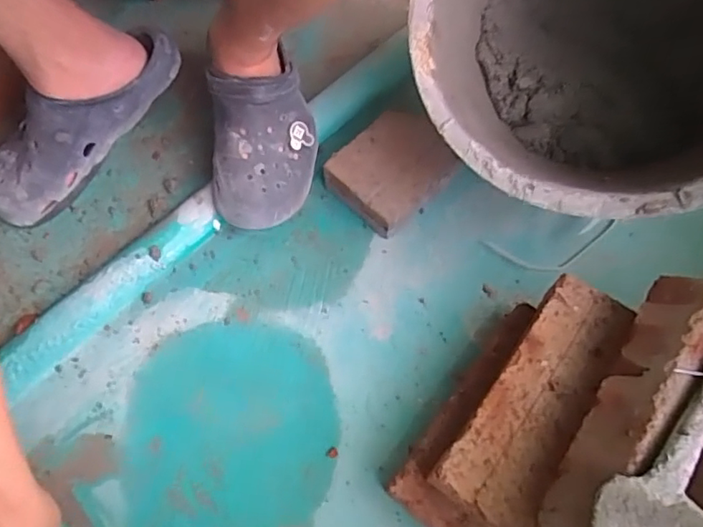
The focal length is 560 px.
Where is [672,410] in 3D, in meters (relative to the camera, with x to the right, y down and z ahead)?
(0.219, 0.101, 0.399)

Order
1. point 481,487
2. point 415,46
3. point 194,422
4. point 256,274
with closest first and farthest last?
point 481,487, point 415,46, point 194,422, point 256,274

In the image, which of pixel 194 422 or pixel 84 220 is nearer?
pixel 194 422

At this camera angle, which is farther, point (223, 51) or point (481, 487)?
point (223, 51)

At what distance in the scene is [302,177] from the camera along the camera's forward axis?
0.61 metres

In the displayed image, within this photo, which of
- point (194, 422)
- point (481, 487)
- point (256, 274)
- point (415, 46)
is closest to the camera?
point (481, 487)

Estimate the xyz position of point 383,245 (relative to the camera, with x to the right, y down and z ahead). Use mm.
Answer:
(35, -20, 622)

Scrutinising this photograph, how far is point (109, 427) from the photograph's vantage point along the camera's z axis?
0.53m

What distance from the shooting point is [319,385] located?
21.92 inches

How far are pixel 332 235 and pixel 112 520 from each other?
354 mm

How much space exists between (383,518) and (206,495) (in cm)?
16.4

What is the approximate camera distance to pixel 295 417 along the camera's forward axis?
1.786 ft

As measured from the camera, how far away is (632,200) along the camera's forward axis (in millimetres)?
443

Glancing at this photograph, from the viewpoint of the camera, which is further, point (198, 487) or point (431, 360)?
point (431, 360)

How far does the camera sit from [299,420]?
0.54 metres

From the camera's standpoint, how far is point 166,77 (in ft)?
1.99

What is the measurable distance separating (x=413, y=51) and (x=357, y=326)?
0.27 meters

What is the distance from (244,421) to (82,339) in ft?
0.61

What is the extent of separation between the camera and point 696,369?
1.357ft

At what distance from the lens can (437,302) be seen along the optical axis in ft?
1.96

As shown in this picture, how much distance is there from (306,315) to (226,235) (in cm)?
13.1

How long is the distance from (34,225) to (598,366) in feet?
1.91

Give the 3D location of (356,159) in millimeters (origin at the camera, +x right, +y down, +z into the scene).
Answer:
(5, -112, 609)
